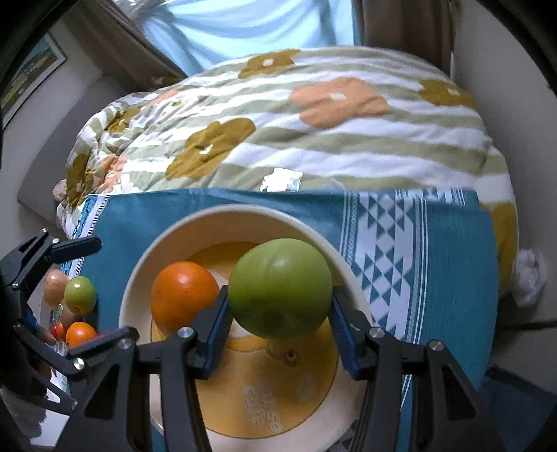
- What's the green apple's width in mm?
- 49 millimetres, roughly.
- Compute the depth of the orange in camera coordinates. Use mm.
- That's 118 millimetres.
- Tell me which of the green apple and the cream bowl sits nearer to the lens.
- That's the green apple.
